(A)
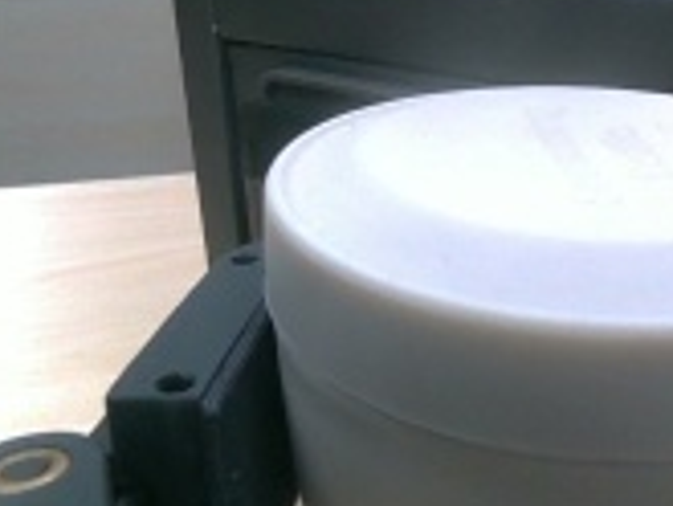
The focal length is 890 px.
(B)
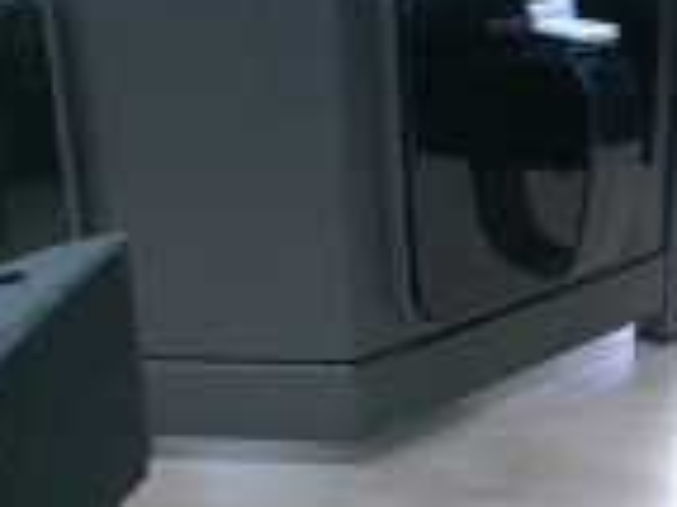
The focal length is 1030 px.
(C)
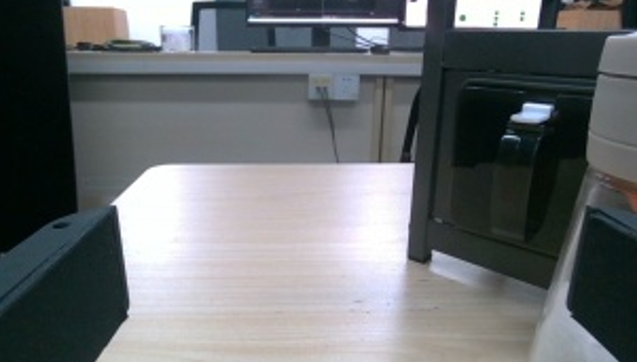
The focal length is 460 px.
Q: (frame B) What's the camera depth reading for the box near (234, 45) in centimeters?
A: 17.9 cm.
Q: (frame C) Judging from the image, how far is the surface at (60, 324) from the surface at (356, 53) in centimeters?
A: 156.3 cm.
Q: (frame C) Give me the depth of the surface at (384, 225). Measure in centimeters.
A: 39.6 cm.
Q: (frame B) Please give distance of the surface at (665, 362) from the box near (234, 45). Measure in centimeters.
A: 12.9 cm.
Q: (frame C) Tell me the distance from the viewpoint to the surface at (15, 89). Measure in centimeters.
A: 121.6 cm.
